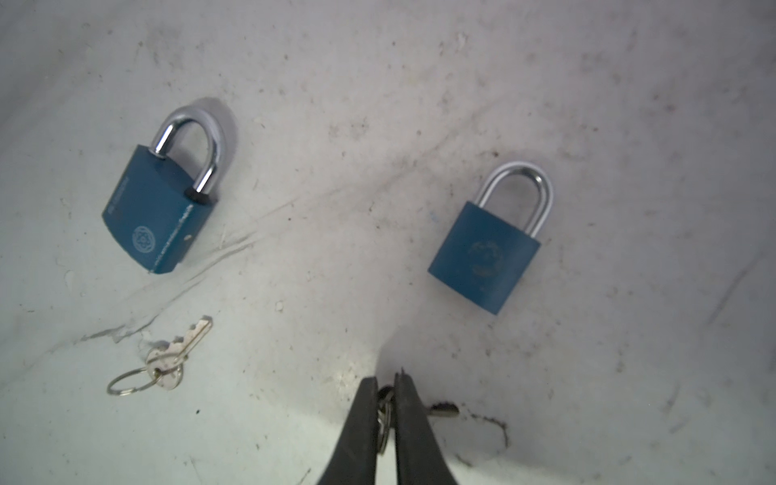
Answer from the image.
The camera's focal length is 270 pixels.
### Looking at the picture, what's the actual width of the big padlock seen at 160,204? Measure in millimeters. Roughly is fine. Just the number.
37

### Looking at the picture, what's the actual width of the small padlock seen at 486,253? Measure in millimeters. Roughly is fine. Just the number.
24

### Say which is nearer to the lens: the small padlock seen at 486,253 or the big padlock seen at 160,204.
small padlock

### How much length does the small padlock seen at 486,253 have? Measure in millimeters. Roughly is fine. Just the number.
43

### The length of the big padlock seen at 160,204 is what? Measure in millimeters. Roughly is fine. Just the number.
62

